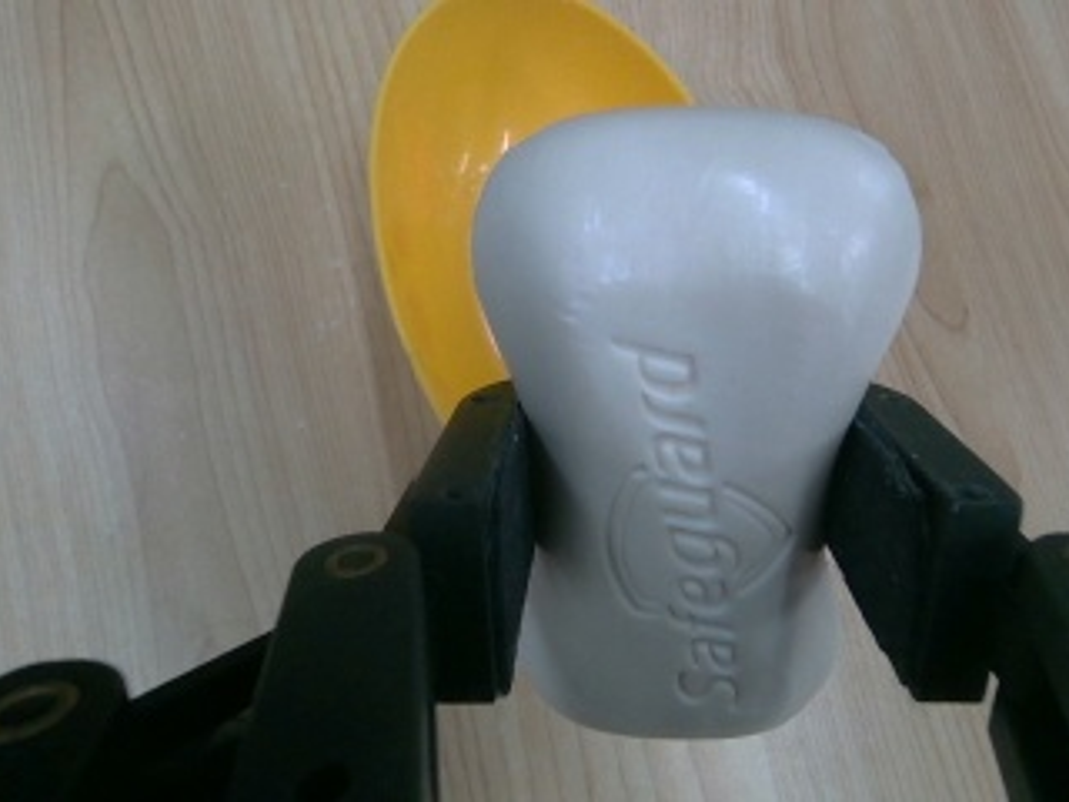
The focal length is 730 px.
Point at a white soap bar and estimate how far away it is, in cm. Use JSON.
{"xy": [696, 235], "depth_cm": 7.7}
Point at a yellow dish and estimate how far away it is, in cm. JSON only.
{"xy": [469, 78], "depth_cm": 16.8}
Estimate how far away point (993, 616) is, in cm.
7.3
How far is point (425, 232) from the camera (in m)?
0.158
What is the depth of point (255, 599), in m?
0.182
